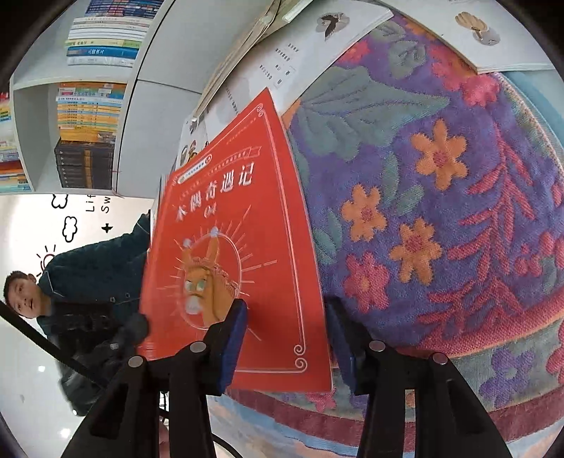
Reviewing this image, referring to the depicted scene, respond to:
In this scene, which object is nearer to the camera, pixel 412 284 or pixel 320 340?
pixel 412 284

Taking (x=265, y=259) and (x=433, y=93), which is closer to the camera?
(x=433, y=93)

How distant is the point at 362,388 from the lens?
6.3cm

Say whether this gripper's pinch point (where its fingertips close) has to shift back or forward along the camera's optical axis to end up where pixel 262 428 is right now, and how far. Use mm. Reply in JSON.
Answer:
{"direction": "forward", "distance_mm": 36}

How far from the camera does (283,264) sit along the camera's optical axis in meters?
0.130

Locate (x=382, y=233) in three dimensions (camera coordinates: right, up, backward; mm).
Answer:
(46, 6, -94)

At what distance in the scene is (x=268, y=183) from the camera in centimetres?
14.7

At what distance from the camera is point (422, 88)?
0.070m

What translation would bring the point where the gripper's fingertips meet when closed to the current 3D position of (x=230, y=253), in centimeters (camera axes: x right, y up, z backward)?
(-4.0, 3.1, -2.5)

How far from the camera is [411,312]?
0.266 ft

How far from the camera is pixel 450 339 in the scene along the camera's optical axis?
0.066m

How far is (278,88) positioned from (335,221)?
0.133 meters

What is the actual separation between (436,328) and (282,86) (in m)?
0.198

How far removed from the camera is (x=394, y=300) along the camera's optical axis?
0.088m

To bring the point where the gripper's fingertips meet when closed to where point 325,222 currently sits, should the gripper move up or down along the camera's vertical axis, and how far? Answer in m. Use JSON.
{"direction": "up", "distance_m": 0.049}

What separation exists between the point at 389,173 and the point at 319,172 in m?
0.043

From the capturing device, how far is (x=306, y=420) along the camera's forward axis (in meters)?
0.122

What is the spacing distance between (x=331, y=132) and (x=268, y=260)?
8.7 centimetres

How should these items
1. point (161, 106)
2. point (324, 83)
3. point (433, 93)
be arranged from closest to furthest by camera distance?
point (433, 93)
point (324, 83)
point (161, 106)

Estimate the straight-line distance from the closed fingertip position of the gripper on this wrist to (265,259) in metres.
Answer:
0.032

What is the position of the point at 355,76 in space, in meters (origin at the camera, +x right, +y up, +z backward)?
(0.044, 0.103, -0.098)

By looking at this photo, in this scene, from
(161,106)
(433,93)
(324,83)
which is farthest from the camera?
(161,106)

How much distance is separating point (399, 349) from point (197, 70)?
1.575 feet

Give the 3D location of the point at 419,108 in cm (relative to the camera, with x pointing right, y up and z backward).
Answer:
(6.6, 6.6, -7.4)

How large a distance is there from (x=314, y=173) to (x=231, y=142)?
0.341 ft

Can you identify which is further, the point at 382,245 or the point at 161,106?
the point at 161,106

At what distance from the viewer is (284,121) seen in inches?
5.77
